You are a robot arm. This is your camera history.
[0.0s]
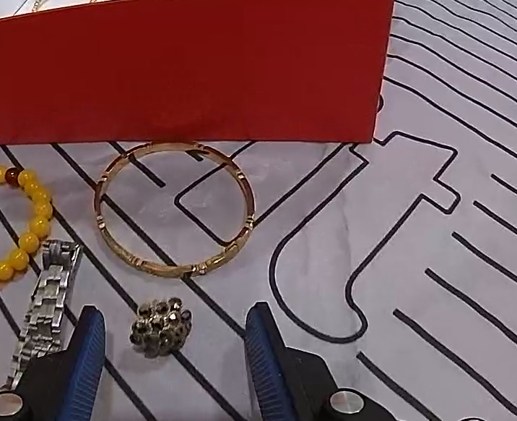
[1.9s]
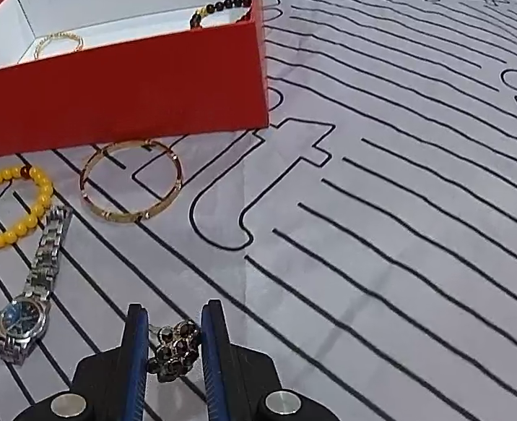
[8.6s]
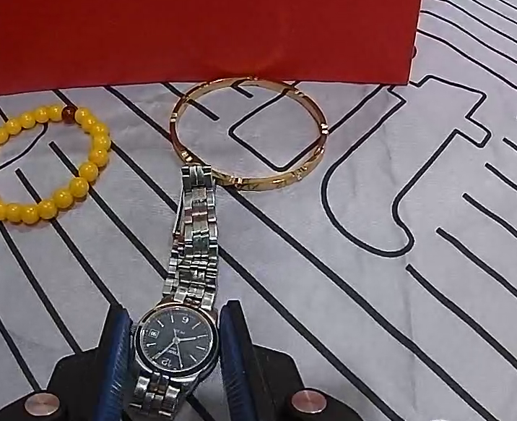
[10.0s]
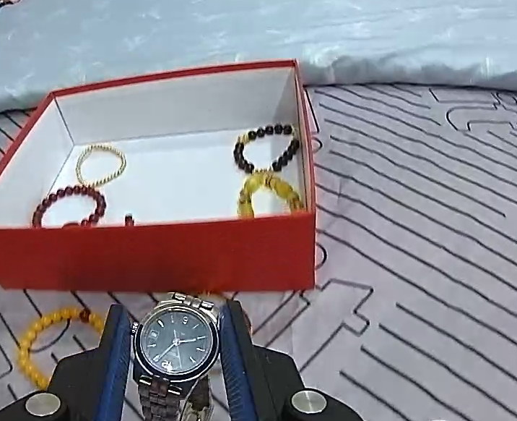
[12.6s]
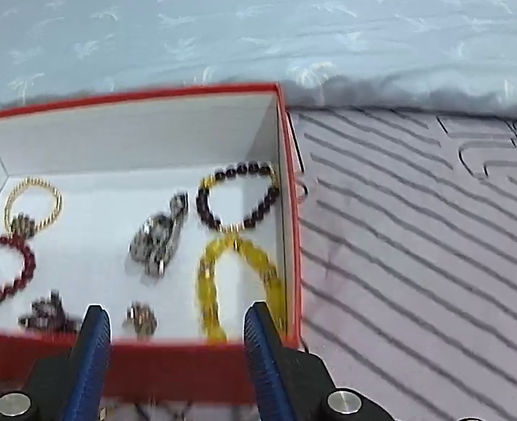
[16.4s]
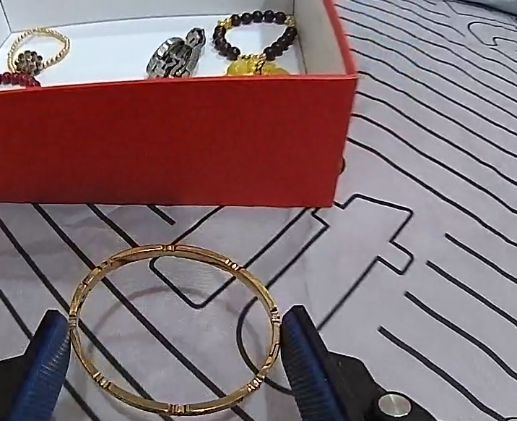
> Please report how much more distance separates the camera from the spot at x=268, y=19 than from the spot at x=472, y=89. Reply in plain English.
I'd say 3.9 cm.
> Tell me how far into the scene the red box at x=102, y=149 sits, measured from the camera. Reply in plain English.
Approximately 16.2 cm.
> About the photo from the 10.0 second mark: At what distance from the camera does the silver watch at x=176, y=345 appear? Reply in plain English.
That's 11.2 cm.
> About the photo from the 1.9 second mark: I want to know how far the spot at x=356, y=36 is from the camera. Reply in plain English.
About 30.3 cm.
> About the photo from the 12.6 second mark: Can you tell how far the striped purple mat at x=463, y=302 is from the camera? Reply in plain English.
Estimated at 23.3 cm.
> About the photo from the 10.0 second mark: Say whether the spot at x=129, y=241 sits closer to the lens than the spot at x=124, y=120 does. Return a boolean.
True
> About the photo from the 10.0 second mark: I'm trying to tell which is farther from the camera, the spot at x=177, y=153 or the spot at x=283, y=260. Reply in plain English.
Probably the spot at x=177, y=153.
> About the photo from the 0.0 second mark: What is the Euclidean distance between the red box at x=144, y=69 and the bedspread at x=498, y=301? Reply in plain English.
About 14.5 cm.
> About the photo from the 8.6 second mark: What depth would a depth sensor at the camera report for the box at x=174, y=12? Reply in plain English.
15.8 cm, roughly.
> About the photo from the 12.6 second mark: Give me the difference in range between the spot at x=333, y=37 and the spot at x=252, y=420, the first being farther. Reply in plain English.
Estimated 20.2 cm.
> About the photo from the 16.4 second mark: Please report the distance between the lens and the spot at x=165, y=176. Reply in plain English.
I'd say 17.5 cm.
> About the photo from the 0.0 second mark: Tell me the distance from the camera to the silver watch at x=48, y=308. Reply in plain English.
12.9 cm.
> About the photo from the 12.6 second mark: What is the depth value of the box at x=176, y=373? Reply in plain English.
About 17.3 cm.
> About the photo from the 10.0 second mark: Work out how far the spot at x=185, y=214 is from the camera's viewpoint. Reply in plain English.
I'd estimate 33.3 cm.
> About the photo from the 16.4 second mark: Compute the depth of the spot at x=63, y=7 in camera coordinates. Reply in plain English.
I'd say 28.5 cm.
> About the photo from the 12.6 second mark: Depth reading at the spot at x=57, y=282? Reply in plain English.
25.4 cm or so.
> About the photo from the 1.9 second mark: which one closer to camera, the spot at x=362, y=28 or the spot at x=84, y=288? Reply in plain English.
The spot at x=84, y=288 is closer.
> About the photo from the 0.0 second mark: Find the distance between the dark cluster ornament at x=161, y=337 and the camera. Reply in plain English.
Looks like 12.2 cm.
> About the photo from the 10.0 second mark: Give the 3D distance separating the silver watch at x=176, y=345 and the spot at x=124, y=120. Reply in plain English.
I'd say 32.7 cm.
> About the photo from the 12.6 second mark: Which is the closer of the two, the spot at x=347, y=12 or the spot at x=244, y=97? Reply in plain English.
The spot at x=244, y=97 is the nearer one.
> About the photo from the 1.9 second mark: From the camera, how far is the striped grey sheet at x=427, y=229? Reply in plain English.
About 19.4 cm.
